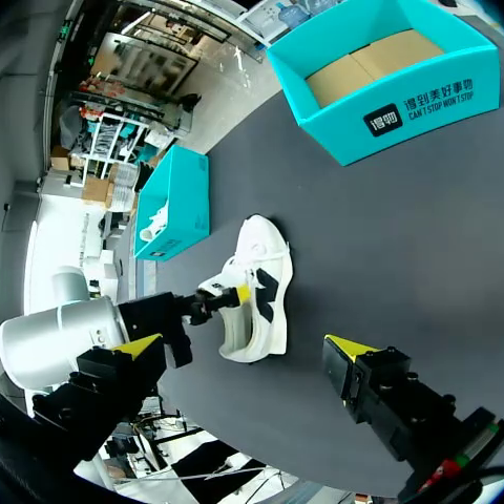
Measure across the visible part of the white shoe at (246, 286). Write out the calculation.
Physical span ~ 27.9 cm
Endpoints: (240, 361), (252, 216)
Apparent span = sqrt((252 - 240)**2 + (361 - 216)**2) = 145 px
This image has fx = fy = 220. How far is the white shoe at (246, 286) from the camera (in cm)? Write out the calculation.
Distance = focal length * physical span / apparent span = 220 * 27.9 / 145 = 42.3 cm
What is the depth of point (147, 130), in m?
2.893
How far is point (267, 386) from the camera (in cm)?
42.7
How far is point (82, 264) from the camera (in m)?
3.330
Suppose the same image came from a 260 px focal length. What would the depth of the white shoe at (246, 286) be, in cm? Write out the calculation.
Distance = focal length * physical span / apparent span = 260 * 27.9 / 145 = 50.0 cm
